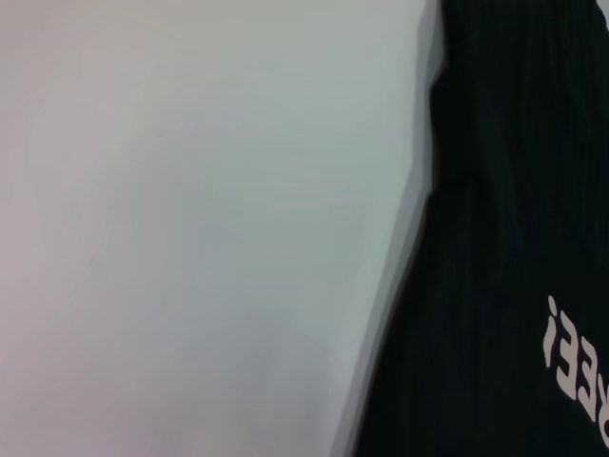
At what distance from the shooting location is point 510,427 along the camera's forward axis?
29.8 cm

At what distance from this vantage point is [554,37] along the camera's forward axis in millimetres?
495

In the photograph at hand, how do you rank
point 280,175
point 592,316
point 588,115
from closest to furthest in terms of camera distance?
point 280,175
point 592,316
point 588,115

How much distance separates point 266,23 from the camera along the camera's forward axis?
0.697 feet

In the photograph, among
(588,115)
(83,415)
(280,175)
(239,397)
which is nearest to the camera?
(83,415)

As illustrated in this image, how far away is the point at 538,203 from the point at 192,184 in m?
0.295

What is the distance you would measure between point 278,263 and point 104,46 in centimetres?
8.4

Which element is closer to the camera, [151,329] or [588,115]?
[151,329]

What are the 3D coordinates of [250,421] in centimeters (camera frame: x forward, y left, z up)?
(17.1, 1.4, -5.6)

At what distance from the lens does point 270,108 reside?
206 mm

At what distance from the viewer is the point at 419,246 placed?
269 millimetres

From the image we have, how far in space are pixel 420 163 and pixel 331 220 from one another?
8.6cm

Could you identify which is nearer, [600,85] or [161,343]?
[161,343]

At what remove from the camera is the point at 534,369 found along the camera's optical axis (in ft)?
1.106

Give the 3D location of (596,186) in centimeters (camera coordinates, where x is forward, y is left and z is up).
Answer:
(51.8, -26.4, 4.1)

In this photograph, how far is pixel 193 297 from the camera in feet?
0.538

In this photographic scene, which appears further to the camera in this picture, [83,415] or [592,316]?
[592,316]

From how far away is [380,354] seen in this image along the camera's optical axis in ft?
0.749

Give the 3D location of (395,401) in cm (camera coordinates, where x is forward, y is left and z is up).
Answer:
(22.7, -3.8, -6.6)

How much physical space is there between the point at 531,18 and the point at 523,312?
247mm

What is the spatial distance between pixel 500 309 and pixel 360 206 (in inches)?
4.78

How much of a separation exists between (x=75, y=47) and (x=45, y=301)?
0.066 m

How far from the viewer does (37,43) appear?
0.467 feet
